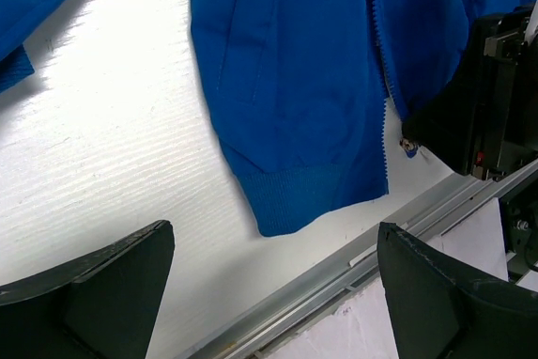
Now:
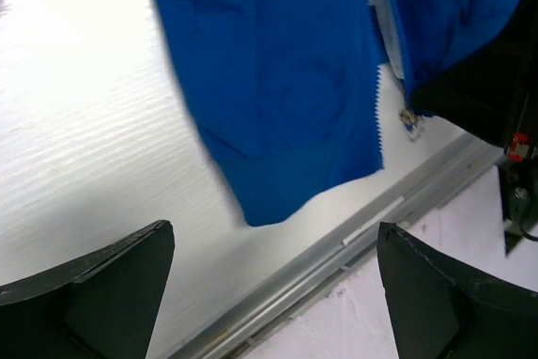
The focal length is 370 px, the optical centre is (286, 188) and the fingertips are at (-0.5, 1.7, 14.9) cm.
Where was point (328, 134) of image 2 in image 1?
[337, 155]
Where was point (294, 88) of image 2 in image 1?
[308, 113]
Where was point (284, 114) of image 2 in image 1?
[298, 135]
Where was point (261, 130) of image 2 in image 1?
[277, 148]
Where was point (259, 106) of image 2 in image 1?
[277, 127]
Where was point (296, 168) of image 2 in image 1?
[307, 185]
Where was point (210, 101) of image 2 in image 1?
[234, 122]
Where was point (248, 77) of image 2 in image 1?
[268, 102]
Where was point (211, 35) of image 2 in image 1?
[238, 65]
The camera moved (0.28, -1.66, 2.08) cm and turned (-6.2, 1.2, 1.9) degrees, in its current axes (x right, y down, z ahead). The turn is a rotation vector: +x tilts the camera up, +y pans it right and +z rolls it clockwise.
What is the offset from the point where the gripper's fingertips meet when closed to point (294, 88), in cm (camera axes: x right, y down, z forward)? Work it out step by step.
In image 1: (308, 113)
Lens distortion: small
Corrected for the turn = (308, 113) rotated by (6.2, -1.2, -1.9) degrees = (298, 70)
Disparity in y = 70 − 88 = -18 px
Pixels from centre = 70 − 188 = -118 px
Depth = (focal length × move down − pixels from centre × move ahead) ÷ disparity = (370 × (-1.66) − (-118) × 2.08) ÷ (-18) = (-614.2 − (-245.44)) ÷ (-18) = -368.76 ÷ (-18) = 20.5 cm
Right of the camera = (x − centre x) × depth ÷ focal length = (294 − 286) × 20.5 ÷ 370 = 0.4 cm
Down from the camera = (y − centre y) × depth ÷ focal length = (88 − 188) × 20.5 ÷ 370 = -5.5 cm
From the fingertips = (right, down, depth) − fingertips = (0.4, -5.5, 20.5) − (-0.5, 1.7, 14.9) = (0.9, -7.2, 5.6) cm
If I closed now, would that point be between the fingertips? no
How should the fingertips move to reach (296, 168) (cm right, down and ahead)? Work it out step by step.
In image 1: (307, 185)
Lens distortion: small
Corrected for the turn = (307, 185) rotated by (6.2, -1.2, -1.9) degrees = (299, 144)
Disparity in y = 144 − 168 = -24 px
Pixels from centre = 144 − 188 = -44 px
Depth = (focal length × move down − pixels from centre × move ahead) ÷ disparity = (370 × (-1.66) − (-44) × 2.08) ÷ (-24) = (-614.2 − (-91.52)) ÷ (-24) = -522.68 ÷ (-24) = 21.8 cm
Right of the camera = (x − centre x) × depth ÷ focal length = (296 − 286) × 21.8 ÷ 370 = 0.6 cm
Down from the camera = (y − centre y) × depth ÷ focal length = (168 − 188) × 21.8 ÷ 370 = -1.2 cm
From the fingertips = (right, down, depth) − fingertips = (0.6, -1.2, 21.8) − (-0.5, 1.7, 14.9) = (1.1, -2.9, 6.9) cm
If I closed now, would that point be between the fingertips? no
